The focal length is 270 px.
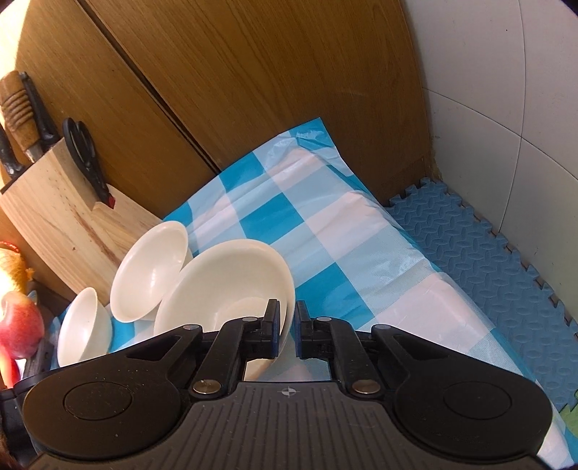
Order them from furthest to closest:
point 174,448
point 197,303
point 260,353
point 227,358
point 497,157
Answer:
point 497,157 > point 197,303 > point 260,353 > point 227,358 > point 174,448

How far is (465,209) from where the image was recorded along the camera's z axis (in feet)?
1.527

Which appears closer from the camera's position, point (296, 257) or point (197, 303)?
point (197, 303)

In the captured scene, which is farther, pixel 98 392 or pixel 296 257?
pixel 296 257

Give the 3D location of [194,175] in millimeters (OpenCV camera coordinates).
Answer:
(-126, -93, 341)

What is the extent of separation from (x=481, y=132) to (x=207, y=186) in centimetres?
42.5

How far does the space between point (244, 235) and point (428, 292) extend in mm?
178

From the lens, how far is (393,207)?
1.778ft

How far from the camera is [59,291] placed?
0.346 metres

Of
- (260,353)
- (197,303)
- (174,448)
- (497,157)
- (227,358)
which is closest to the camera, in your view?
(174,448)

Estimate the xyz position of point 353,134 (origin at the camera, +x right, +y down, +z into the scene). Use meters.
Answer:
(0.102, -0.171, 0.385)

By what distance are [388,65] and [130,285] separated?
453mm

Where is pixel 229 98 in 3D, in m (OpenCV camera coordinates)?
(-0.071, -0.176, 0.286)

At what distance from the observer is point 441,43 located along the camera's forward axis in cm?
26.0

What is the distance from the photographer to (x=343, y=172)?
272 millimetres

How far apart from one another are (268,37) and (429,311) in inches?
12.70

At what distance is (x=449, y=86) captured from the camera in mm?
315

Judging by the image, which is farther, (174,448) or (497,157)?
(497,157)

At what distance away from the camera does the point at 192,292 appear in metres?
0.178

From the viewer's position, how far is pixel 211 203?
323 millimetres

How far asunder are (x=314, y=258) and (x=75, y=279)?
305 mm

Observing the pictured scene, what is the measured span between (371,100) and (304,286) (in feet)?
1.026

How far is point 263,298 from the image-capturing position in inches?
6.69
